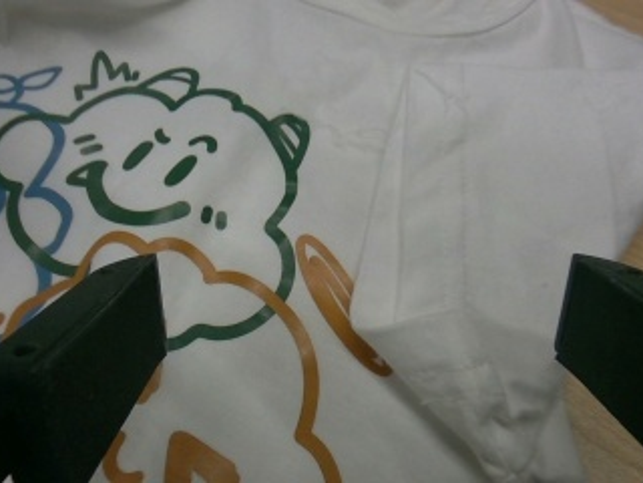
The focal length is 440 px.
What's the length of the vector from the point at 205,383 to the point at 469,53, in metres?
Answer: A straight line from the point at 205,383 to the point at 469,53 would be 0.158 metres long.
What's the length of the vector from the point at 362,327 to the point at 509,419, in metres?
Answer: A straight line from the point at 362,327 to the point at 509,419 would be 0.044 metres long.
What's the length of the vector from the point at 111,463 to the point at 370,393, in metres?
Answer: A straight line from the point at 111,463 to the point at 370,393 would be 0.067 metres long.
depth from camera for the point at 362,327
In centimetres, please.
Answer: The z-distance from the camera to the point at 362,327 is 12.1 centimetres.
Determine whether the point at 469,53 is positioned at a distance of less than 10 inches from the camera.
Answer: Yes.
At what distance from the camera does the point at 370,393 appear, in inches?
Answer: The estimated depth of the point at 370,393 from the camera is 4.5 inches.
